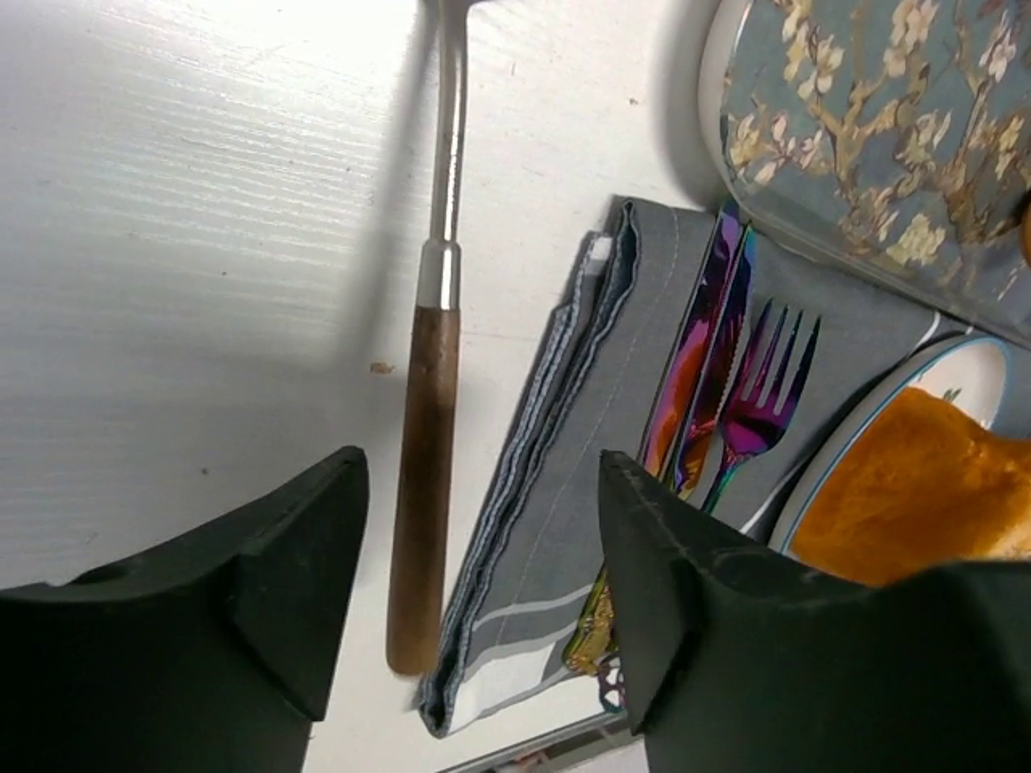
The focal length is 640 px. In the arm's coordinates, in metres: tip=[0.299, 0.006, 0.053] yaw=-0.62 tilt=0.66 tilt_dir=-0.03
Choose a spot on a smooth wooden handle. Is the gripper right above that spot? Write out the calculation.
Smooth wooden handle: at (424, 487)
Where the gripper would land: (406, 388)
Offset right in the picture ≈ -0.013 m (measured parallel to the ground, though from here the point appears right of the landing spot)
Offset up in the picture ≈ -0.007 m
Picture right, in the arm's axes = (cos(yaw), sin(yaw)) = (cos(-0.62), sin(-0.62)) = (0.814, -0.581)
Picture up, in the arm's axes = (-sin(yaw), cos(yaw)) = (0.581, 0.814)
Move = offset right * picture right + offset up * picture up = -0.013 * (0.814, -0.581) + (-0.007) * (0.581, 0.814) = (-0.015, 0.002) m
Target = tip + move = (0.299, 0.006) + (-0.015, 0.002) = (0.284, 0.008) m
Distance to move = sqrt((-0.015)^2 + 0.002^2) = 0.015 m
Lined up (within 0.02 m)? 0.015 < 0.02, so yes
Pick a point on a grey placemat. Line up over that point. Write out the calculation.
Grey placemat: at (532, 562)
Where the gripper would land: (406, 388)
Offset right in the picture ≈ 0.041 m
Offset up in the picture ≈ -0.086 m
Picture right, in the arm's axes = (cos(yaw), sin(yaw)) = (cos(-0.62), sin(-0.62)) = (0.814, -0.581)
Picture up, in the arm's axes = (-sin(yaw), cos(yaw)) = (0.581, 0.814)
Move = offset right * picture right + offset up * picture up = 0.041 * (0.814, -0.581) + (-0.086) * (0.581, 0.814) = (-0.017, -0.094) m
Target = tip + move = (0.299, 0.006) + (-0.017, -0.094) = (0.282, -0.088) m
Distance to move = sqrt((-0.017)^2 + (-0.094)^2) = 0.096 m
Lined up before the move (within 0.02 m)? 0.096 >= 0.02, so no
